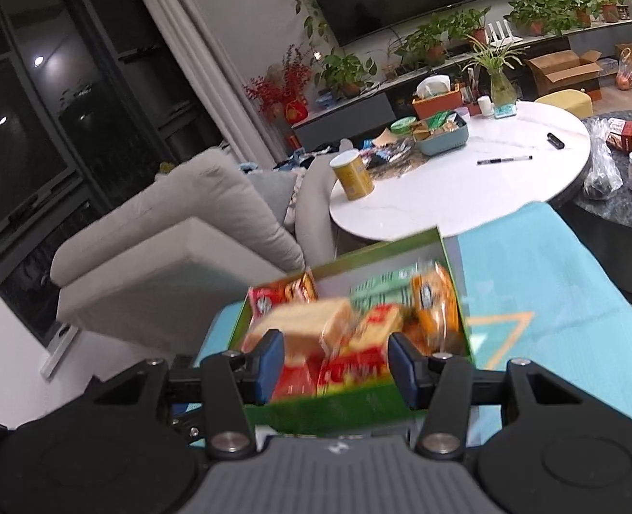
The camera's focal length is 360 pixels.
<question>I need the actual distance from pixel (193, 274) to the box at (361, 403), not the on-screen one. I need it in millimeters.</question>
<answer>It comes to 382 mm.</answer>
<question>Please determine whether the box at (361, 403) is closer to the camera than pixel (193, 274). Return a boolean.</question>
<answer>true</answer>
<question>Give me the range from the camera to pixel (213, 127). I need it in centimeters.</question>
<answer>Its depth is about 227.6 cm.</answer>
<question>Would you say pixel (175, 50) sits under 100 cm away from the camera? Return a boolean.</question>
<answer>false</answer>
